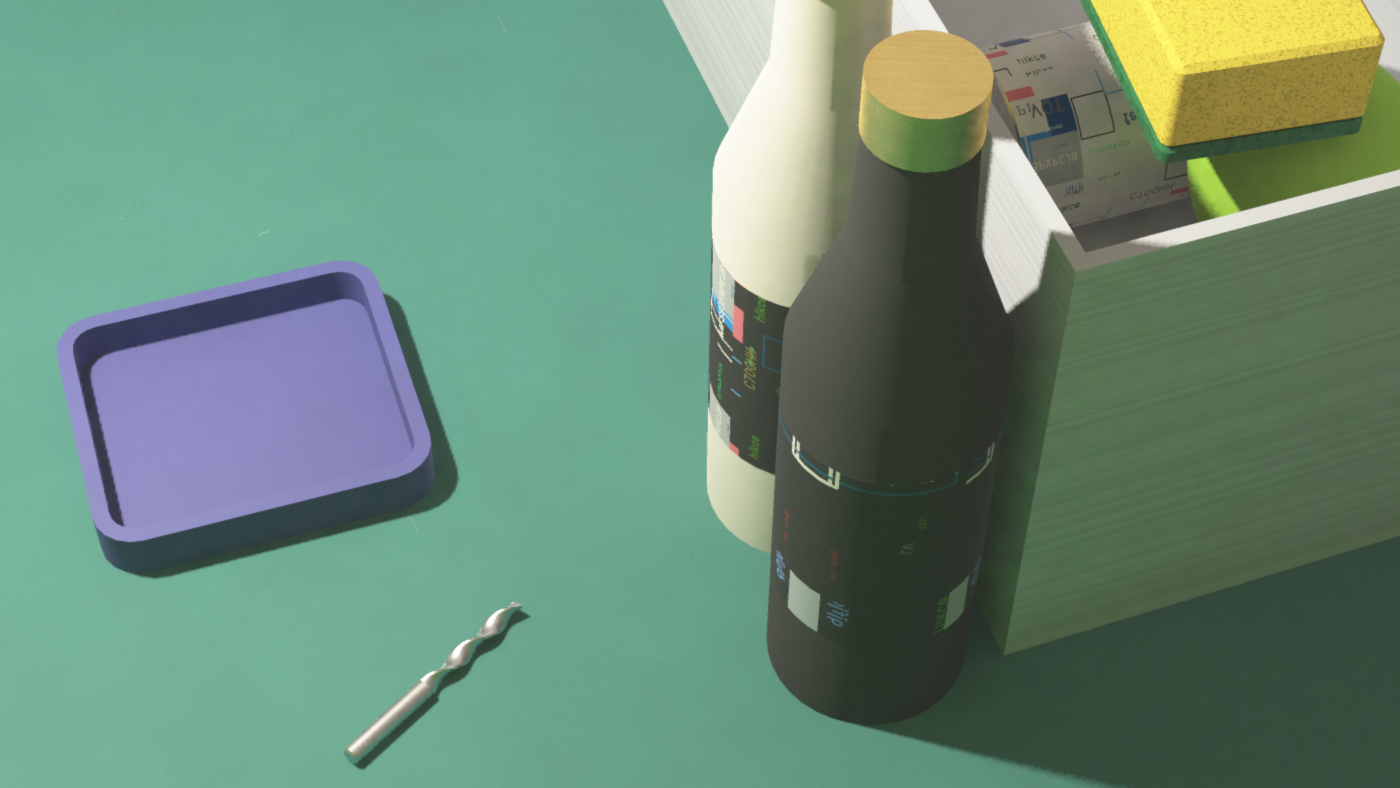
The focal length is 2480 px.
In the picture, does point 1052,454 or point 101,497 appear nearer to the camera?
point 1052,454

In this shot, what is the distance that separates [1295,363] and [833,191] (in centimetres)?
13.9

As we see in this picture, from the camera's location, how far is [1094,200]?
2.685 feet

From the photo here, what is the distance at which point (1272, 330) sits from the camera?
664 mm

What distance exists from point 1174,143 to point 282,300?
0.297m

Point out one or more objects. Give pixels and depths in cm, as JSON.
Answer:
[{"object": "bottle", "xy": [892, 404], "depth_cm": 61.9}]

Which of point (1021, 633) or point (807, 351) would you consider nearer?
point (807, 351)

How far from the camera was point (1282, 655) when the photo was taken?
0.745 m

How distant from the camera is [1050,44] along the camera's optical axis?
2.684ft

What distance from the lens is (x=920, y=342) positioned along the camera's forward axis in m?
0.609

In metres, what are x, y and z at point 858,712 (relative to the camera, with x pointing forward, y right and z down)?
(0.723, 0.046, 0.093)

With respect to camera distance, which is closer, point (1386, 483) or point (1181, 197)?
point (1386, 483)

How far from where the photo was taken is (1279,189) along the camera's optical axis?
74.6cm

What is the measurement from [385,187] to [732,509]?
0.630 feet

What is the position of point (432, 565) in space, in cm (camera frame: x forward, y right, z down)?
(76.3, -8.2, 5.3)

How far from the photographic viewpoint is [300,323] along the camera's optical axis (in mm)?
822

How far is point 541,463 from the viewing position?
2.589 ft

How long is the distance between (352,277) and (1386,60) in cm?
38.8
